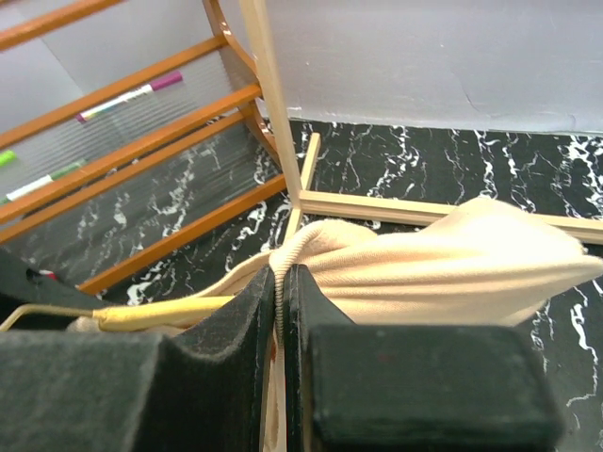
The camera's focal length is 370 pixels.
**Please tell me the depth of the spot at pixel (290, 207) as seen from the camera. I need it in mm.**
~551 millimeters

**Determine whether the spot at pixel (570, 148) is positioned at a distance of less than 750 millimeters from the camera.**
yep

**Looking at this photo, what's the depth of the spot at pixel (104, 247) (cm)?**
~55.3 centimeters

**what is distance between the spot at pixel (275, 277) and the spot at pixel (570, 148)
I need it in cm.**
~59.2 centimeters

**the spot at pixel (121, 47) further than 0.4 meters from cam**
yep

